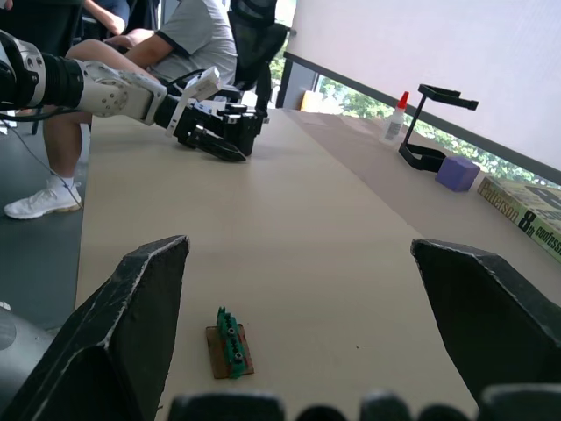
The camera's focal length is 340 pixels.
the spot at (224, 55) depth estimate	135.5cm.
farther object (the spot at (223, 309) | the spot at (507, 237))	The spot at (507, 237).
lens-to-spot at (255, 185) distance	46.7cm.
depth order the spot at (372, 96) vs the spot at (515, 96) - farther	The spot at (372, 96).
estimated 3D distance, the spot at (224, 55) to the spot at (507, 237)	121.5cm.
